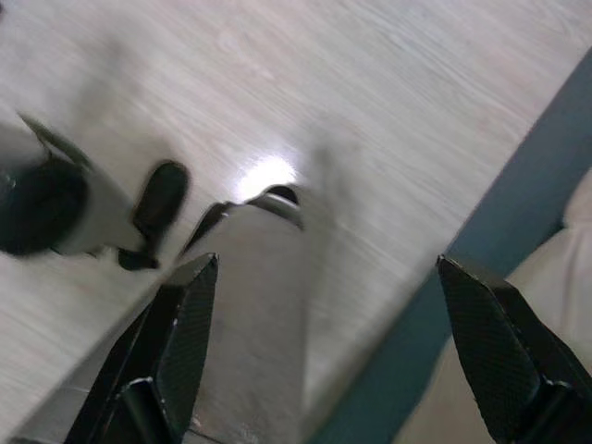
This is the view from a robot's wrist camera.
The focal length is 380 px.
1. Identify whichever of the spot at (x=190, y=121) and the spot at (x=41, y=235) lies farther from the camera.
Given the spot at (x=190, y=121) and the spot at (x=41, y=235), the farther one from the lens is the spot at (x=190, y=121).
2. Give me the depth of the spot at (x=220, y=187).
The distance from the camera to the spot at (x=220, y=187) comes out to 0.60 m.
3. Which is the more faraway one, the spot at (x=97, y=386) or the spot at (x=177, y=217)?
Seen from the camera, of the spot at (x=97, y=386) and the spot at (x=177, y=217) the further one is the spot at (x=177, y=217).
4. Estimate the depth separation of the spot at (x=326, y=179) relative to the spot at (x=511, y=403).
The spot at (x=326, y=179) is more remote from the camera than the spot at (x=511, y=403) by 0.52 m.
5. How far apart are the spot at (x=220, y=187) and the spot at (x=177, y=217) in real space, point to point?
The Euclidean distance from the spot at (x=220, y=187) to the spot at (x=177, y=217) measures 0.09 m.
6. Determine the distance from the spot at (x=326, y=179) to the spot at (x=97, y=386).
Measured point to point, the spot at (x=326, y=179) and the spot at (x=97, y=386) are 0.55 m apart.
